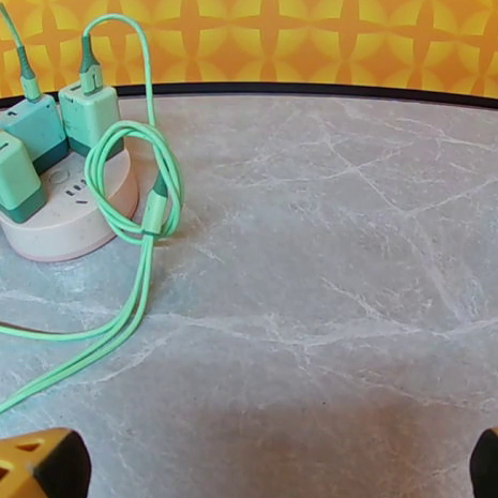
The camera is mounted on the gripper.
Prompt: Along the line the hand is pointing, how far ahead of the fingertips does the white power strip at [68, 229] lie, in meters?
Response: 0.152

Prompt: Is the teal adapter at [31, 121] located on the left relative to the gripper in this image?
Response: Yes

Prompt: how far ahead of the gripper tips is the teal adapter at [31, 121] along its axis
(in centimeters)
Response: 18.6

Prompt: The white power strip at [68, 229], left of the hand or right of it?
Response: left

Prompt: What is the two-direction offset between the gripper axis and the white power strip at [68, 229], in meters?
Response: 0.123 left, 0.029 down

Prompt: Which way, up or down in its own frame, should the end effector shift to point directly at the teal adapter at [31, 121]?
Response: up

